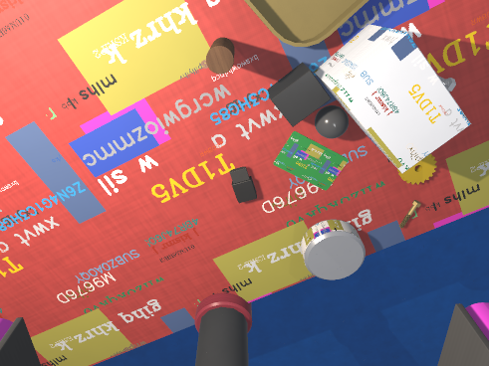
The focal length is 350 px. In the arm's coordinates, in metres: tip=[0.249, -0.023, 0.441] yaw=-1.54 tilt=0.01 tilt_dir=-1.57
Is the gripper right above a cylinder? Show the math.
Cylinder: at (220, 56)
Where the gripper would land: (238, 72)
Offset right in the image ≈ -0.016 m
Offset up in the image ≈ 0.031 m
Image right, in the arm's axes = (cos(yaw), sin(yaw)) = (cos(-1.54), sin(-1.54)) = (0.031, -1.000)
Image up, in the arm's axes = (-sin(yaw), cos(yaw)) = (1.000, 0.031)
Move = offset right · image right + offset up · image up = -0.016 · (0.031, -1.000) + 0.031 · (1.000, 0.031) = (0.031, 0.017) m
New position = tip + move = (0.249, -0.023) + (0.031, 0.017) = (0.280, -0.006) m
Distance to move = √(0.031² + 0.017²) = 0.035 m
Lined up (within 0.02 m)? 0.035 ≥ 0.02, so no
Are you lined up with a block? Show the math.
Block: at (298, 94)
Where the gripper would land: (238, 72)
Offset right in the image ≈ 0.063 m
Offset up in the image ≈ -0.016 m
Image right, in the arm's axes = (cos(yaw), sin(yaw)) = (cos(-1.54), sin(-1.54)) = (0.031, -1.000)
Image up, in the arm's axes = (-sin(yaw), cos(yaw)) = (1.000, 0.031)
Move = offset right · image right + offset up · image up = 0.063 · (0.031, -1.000) + (-0.016) · (1.000, 0.031) = (-0.014, -0.063) m
New position = tip + move = (0.249, -0.023) + (-0.014, -0.063) = (0.235, -0.086) m
Distance to move = √((-0.014)² + (-0.063)²) = 0.065 m
Lined up (within 0.02 m)? 0.065 ≥ 0.02, so no
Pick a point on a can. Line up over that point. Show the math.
Can: at (332, 250)
Where the gripper would land: (238, 72)
Offset right in the image ≈ 0.119 m
Offset up in the image ≈ -0.237 m
Image right, in the arm's axes = (cos(yaw), sin(yaw)) = (cos(-1.54), sin(-1.54)) = (0.031, -1.000)
Image up, in the arm's axes = (-sin(yaw), cos(yaw)) = (1.000, 0.031)
Move = offset right · image right + offset up · image up = 0.119 · (0.031, -1.000) + (-0.237) · (1.000, 0.031) = (-0.233, -0.126) m
New position = tip + move = (0.249, -0.023) + (-0.233, -0.126) = (0.016, -0.149) m
Distance to move = √((-0.233)² + (-0.126)²) = 0.265 m
Already lined up (within 0.02 m)? 0.265 ≥ 0.02, so no
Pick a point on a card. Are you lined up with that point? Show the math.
Card: at (310, 161)
Where the gripper would land: (238, 72)
Offset right in the image ≈ 0.090 m
Offset up in the image ≈ -0.119 m
Image right, in the arm's axes = (cos(yaw), sin(yaw)) = (cos(-1.54), sin(-1.54)) = (0.031, -1.000)
Image up, in the arm's axes = (-sin(yaw), cos(yaw)) = (1.000, 0.031)
Move = offset right · image right + offset up · image up = 0.090 · (0.031, -1.000) + (-0.119) · (1.000, 0.031) = (-0.116, -0.094) m
New position = tip + move = (0.249, -0.023) + (-0.116, -0.094) = (0.133, -0.117) m
Distance to move = √((-0.116)² + (-0.094)²) = 0.149 m
Lined up (within 0.02 m)? 0.149 ≥ 0.02, so no
